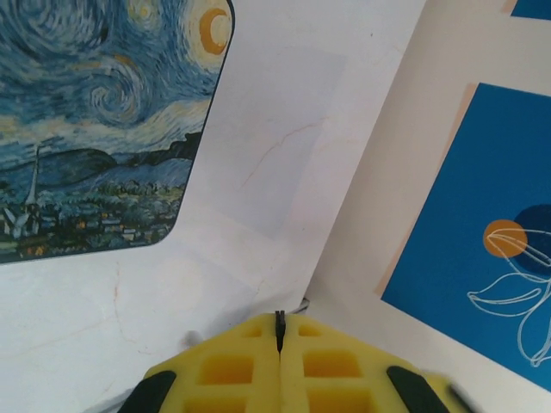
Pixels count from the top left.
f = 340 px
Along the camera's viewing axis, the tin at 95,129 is 5 inches out.
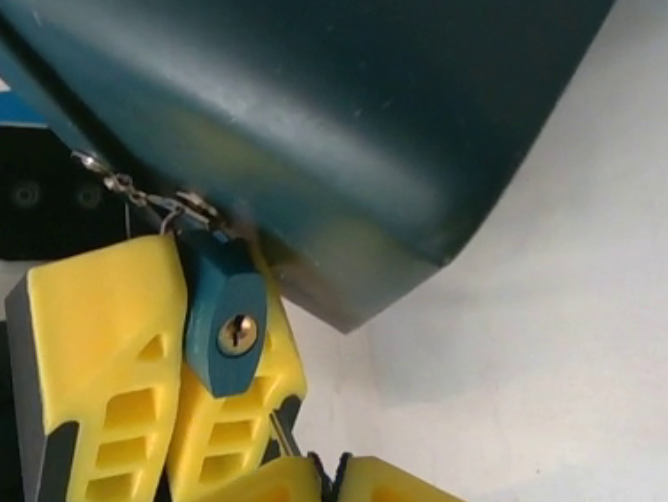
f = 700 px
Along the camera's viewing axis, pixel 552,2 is 3 inches out.
